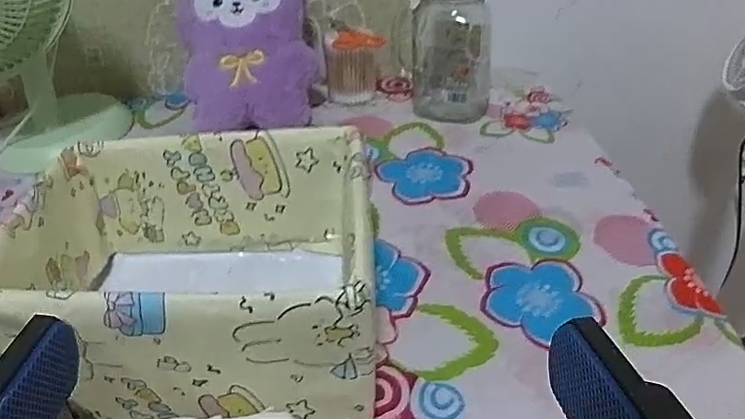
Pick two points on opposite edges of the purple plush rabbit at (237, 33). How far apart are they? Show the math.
Physical size: about 12.5 cm
Endpoints: (183, 39), (302, 26)
Apparent size = sqrt((302 - 183)^2 + (39 - 26)^2) = 120 px
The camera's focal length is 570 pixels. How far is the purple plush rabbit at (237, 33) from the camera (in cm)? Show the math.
Depth = focal length * physical size / apparent size = 570 * 12.5 / 120 = 59.4 cm
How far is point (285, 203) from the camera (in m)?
0.365
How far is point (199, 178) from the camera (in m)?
0.362
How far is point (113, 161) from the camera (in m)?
0.360
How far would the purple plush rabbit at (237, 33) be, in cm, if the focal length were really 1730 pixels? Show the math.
Depth = focal length * physical size / apparent size = 1730 * 12.5 / 120 = 180.2 cm
